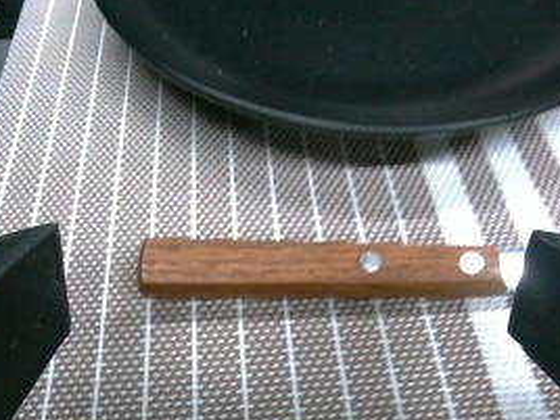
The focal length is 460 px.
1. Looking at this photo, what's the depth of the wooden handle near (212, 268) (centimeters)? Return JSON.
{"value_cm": 12}
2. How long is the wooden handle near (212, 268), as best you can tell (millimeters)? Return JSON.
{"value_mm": 96}
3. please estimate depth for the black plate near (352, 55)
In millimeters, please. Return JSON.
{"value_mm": 170}
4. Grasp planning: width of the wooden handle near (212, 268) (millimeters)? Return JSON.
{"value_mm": 14}
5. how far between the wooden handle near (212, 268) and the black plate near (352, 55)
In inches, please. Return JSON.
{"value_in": 4}
